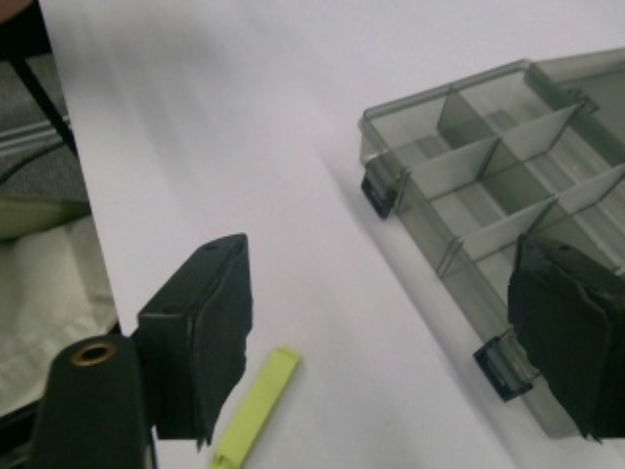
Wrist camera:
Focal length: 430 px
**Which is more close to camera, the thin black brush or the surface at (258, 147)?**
Thin black brush not visible.

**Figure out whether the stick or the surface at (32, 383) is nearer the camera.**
The stick.

